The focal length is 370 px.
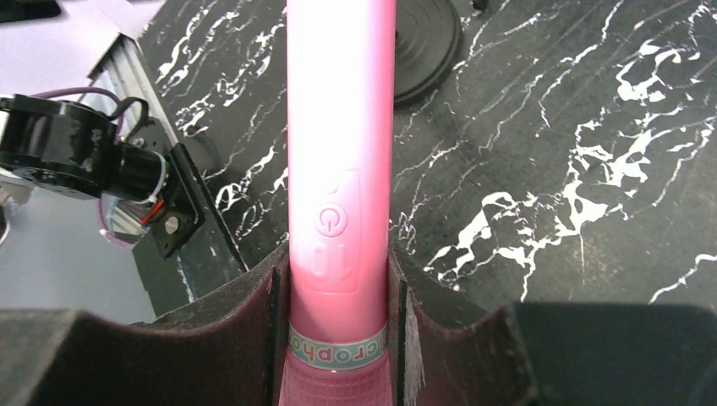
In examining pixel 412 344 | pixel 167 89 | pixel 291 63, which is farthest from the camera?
pixel 167 89

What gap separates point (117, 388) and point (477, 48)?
31.4 cm

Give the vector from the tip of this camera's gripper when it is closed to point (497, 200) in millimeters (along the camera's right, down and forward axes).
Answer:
(105, -22, 107)

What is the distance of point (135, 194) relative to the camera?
0.406 m

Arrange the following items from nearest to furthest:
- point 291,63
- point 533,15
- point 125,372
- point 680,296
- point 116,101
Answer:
point 125,372 < point 291,63 < point 680,296 < point 533,15 < point 116,101

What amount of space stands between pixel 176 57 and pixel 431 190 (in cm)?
42.4

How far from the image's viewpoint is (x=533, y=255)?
0.779 ft

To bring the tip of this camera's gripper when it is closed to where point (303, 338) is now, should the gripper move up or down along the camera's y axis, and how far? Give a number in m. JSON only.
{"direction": "down", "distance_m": 0.024}

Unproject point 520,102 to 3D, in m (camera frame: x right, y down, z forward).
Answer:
(0.117, -0.075, 0.265)

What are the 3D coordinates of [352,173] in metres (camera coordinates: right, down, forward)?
(-0.002, -0.009, 0.106)

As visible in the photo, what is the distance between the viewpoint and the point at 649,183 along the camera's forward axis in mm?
217

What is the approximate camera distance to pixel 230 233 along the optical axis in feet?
1.216

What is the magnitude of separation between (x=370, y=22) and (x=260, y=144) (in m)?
0.300

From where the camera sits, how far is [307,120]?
105 millimetres

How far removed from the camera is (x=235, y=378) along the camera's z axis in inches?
2.81

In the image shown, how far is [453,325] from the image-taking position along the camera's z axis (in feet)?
0.216

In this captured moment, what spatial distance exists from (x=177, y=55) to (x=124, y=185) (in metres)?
0.216

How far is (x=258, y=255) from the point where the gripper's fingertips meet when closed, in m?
0.217

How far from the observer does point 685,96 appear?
0.219 meters

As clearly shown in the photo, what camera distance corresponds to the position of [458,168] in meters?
0.275

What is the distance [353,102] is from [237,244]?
0.965 feet

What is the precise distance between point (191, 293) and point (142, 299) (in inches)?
3.24

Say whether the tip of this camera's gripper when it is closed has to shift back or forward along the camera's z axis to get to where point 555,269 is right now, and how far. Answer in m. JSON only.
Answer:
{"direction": "forward", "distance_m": 0.081}

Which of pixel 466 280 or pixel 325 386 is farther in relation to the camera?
pixel 466 280

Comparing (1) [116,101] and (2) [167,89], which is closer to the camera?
(2) [167,89]

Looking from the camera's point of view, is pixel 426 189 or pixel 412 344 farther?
pixel 426 189

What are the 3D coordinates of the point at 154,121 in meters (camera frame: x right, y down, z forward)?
(-0.269, -0.112, 0.478)
